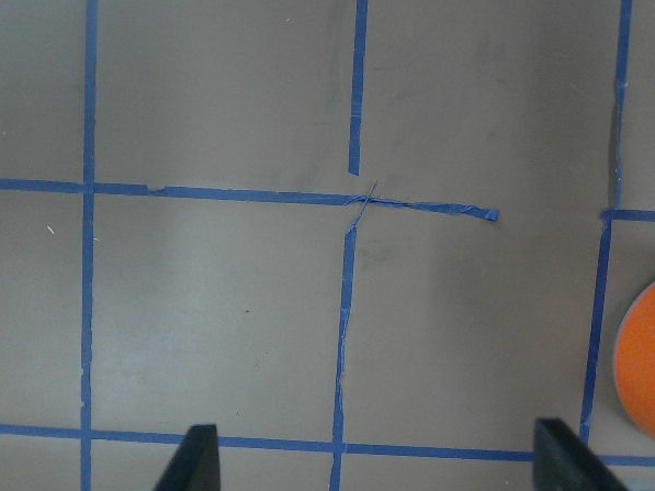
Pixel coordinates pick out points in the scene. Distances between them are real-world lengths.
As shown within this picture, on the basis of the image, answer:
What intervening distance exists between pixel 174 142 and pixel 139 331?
0.590 ft

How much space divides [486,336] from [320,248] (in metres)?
0.176

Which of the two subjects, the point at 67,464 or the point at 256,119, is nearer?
the point at 256,119

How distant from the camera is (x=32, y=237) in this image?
1.564 feet

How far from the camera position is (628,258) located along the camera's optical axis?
468mm

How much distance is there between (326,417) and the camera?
0.487 m

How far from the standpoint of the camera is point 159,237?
1.557ft

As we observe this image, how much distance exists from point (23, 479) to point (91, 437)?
0.267 ft

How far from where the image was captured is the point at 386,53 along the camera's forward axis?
457 millimetres

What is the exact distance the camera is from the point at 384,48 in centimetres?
45.6

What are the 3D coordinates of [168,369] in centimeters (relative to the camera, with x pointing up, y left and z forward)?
(-11.8, 15.1, 48.6)

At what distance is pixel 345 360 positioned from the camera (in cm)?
48.2

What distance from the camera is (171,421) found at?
490mm

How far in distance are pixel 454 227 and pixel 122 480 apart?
15.82 inches

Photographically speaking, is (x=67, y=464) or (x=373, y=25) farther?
(x=67, y=464)

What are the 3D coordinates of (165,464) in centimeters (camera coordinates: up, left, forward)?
(-21.2, 15.7, 49.4)

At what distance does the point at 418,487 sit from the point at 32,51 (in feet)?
1.779

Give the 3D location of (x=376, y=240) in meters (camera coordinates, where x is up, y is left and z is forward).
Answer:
(0.005, -0.046, 0.471)

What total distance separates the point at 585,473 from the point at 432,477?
415mm

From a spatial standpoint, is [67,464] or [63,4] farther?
[67,464]

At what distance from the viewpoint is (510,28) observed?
453 mm
